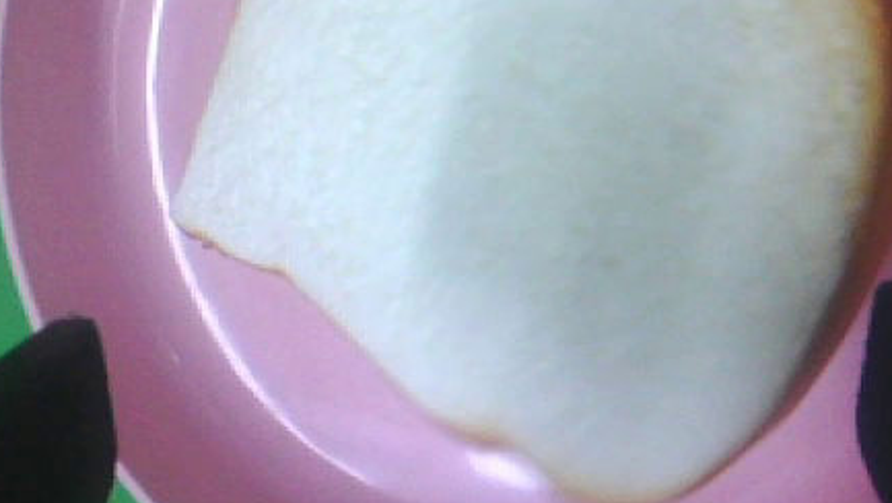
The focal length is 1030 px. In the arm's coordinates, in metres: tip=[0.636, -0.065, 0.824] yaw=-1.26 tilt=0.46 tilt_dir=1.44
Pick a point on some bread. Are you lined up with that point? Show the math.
Bread: pixel (551, 93)
Spot straight below the gripper: (603, 237)
Gap right in the image ≈ -0.011 m
Gap up in the image ≈ 0.024 m
Image right, in the arm's axes = (cos(yaw), sin(yaw)) = (cos(-1.26), sin(-1.26)) = (0.306, -0.952)
Image up, in the arm's axes = (-sin(yaw), cos(yaw)) = (0.952, 0.306)
Move = gap right × image right + gap up × image up = -0.011 × (0.306, -0.952) + 0.024 × (0.952, 0.306) = (0.019, 0.018) m
Target = tip + move = (0.636, -0.065) + (0.019, 0.018) = (0.655, -0.047) m
Length of the move = √(0.019² + 0.018²) = 0.026 m
Lined up (within 0.02 m)? 0.026 ≥ 0.02, so no
